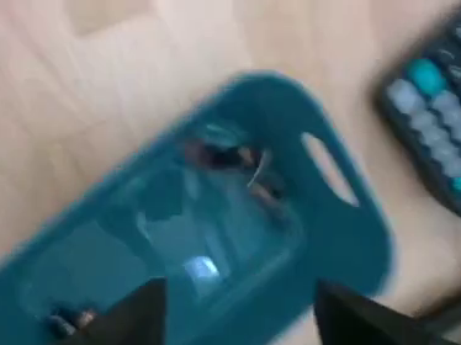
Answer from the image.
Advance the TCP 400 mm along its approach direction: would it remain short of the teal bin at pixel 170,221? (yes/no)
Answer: No.
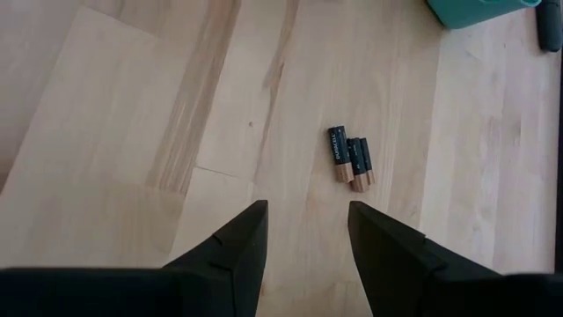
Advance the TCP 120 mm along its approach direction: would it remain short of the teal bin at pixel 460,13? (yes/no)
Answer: Yes.
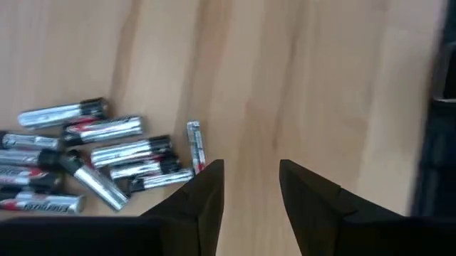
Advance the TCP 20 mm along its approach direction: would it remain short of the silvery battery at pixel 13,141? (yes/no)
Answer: Yes.
